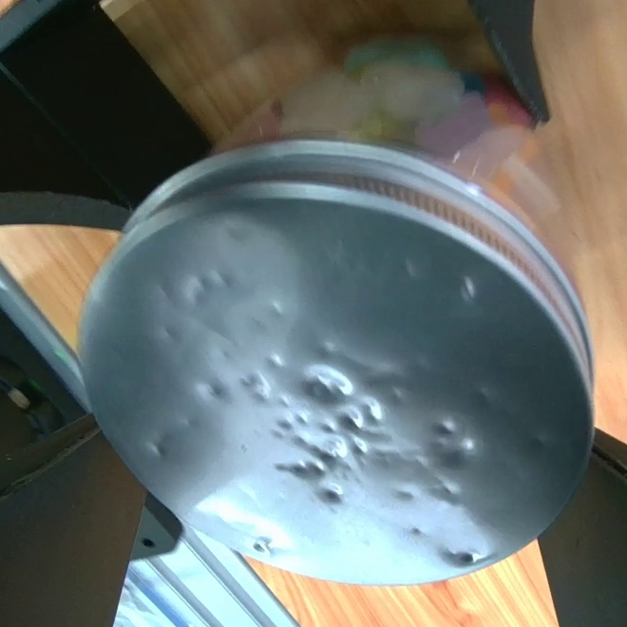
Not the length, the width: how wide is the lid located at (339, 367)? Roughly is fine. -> To grasp the lid located at (339, 367), the gripper must open about 8 centimeters.
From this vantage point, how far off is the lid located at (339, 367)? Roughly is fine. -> From the viewpoint of this photo, the lid located at (339, 367) is 9 centimeters away.
